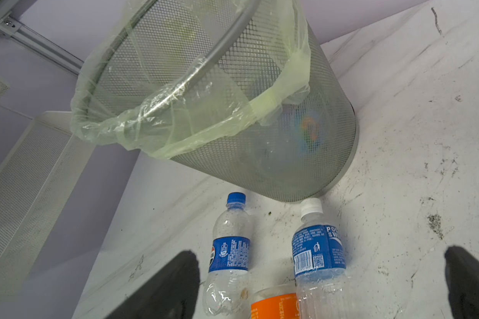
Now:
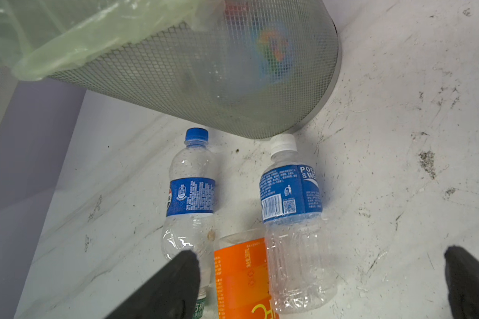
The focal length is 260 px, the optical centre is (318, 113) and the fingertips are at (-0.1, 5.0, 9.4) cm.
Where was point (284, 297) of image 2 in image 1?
out of view
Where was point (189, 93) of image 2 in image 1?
[241, 165]
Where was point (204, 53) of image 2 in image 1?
[262, 137]
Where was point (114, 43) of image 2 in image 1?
[219, 137]
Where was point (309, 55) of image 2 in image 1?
[333, 133]
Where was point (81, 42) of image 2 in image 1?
[201, 137]
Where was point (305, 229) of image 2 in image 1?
[332, 285]
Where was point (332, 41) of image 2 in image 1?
[351, 120]
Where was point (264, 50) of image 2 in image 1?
[303, 133]
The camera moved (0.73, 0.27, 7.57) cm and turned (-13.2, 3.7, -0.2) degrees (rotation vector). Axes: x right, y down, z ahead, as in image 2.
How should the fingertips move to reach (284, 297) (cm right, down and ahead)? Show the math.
Match in image 1: out of view, so can't triangulate
Depth ≈ 23.2 cm
Right of the camera ≈ -3.1 cm
Down from the camera ≈ 15.4 cm
From the fingertips = (right, down, depth) - fingertips = (-3.1, 15.4, 23.2) - (-0.1, 5.0, 9.4) = (-3.0, 10.4, 13.8) cm
Between the fingers? no
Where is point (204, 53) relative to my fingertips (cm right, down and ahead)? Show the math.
Match in image 1: (262, 137)
Lens distortion: small
With the camera's turn undone = (262, 137) rotated by (13.2, -3.7, 0.2) degrees = (244, 76)
Shift in x = 244 - 204 = 40 px
Pixels from centre = 244 - 318 = -74 px
Depth = (focal length · move right - pixels from centre · move ahead) / shift = (260 · 0.73 - (-74) · 7.57) / 40 = (189.8 - (-560.18)) / 40 = 749.98 / 40 = 18.7 cm
Right of the camera ≈ -8.2 cm
Down from the camera ≈ -4.0 cm
From the fingertips = (right, down, depth) - fingertips = (-8.2, -4.0, 18.7) - (-0.1, 5.0, 9.4) = (-8.1, -9.0, 9.3) cm
Between the fingers? no
